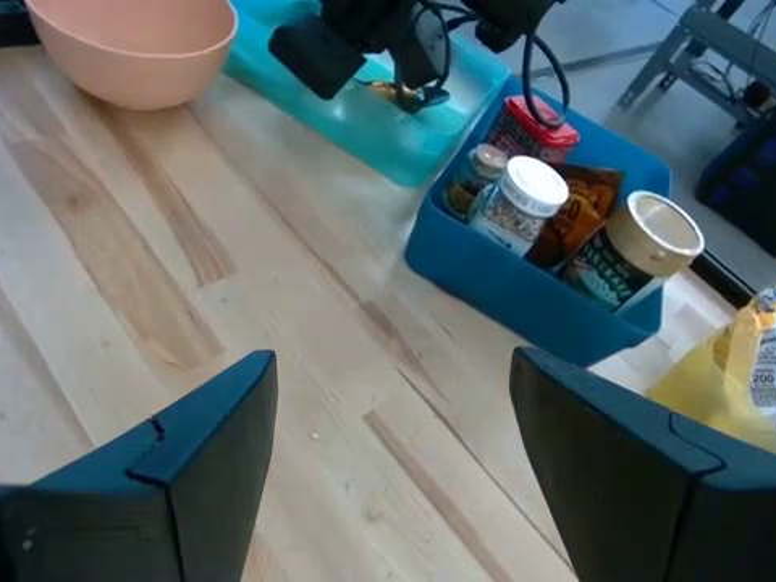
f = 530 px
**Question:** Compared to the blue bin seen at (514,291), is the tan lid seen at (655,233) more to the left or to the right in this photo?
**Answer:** right

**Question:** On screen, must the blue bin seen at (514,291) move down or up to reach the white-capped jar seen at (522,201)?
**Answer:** up

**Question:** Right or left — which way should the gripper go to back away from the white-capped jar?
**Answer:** left

